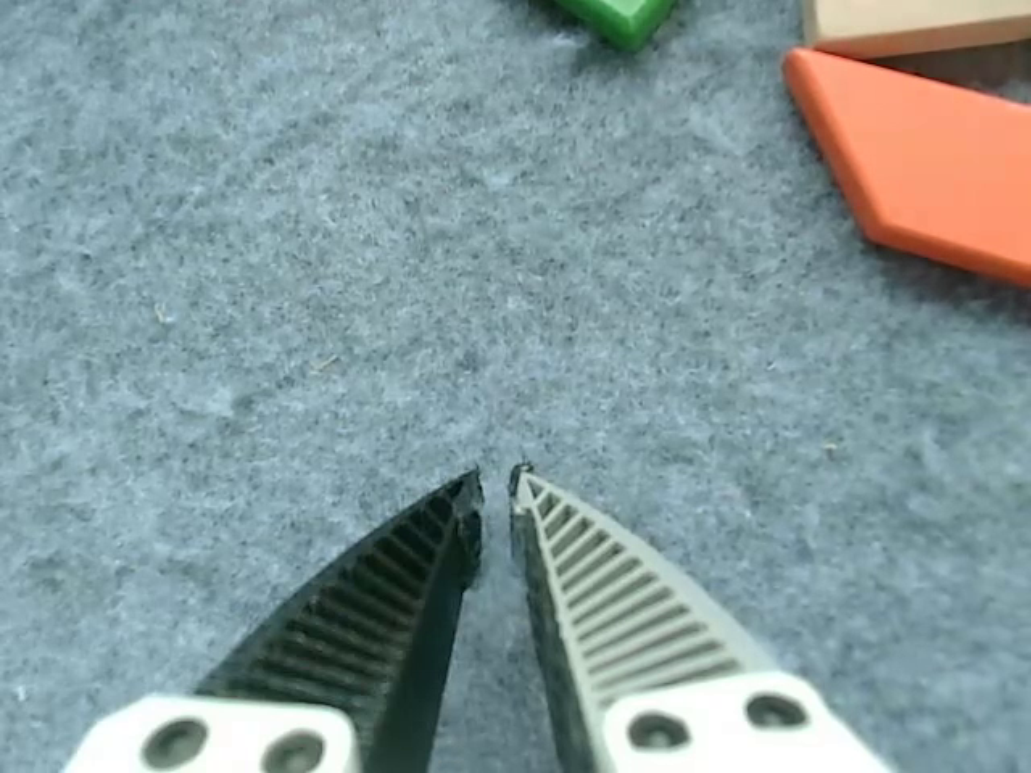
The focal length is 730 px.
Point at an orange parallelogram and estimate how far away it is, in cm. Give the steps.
Location: (928, 157)
Edges: (888, 245), (932, 80)
Apparent size = sqrt((932 - 888)**2 + (245 - 80)**2) = 171 px
Physical size ~ 2.6 cm
Distance from the camera = focal length * physical size / apparent size = 730 * 2.6 / 171 = 11.1 cm
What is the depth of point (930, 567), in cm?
11.9
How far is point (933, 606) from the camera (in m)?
0.118
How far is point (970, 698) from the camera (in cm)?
11.7
